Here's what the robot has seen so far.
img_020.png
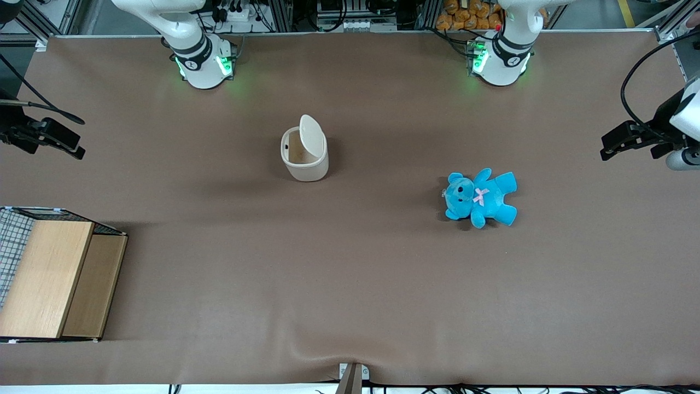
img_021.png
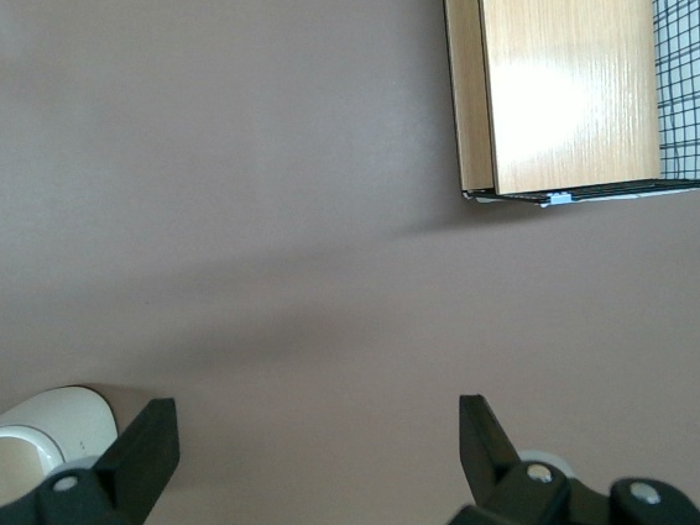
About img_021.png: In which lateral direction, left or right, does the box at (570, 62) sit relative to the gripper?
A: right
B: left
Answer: A
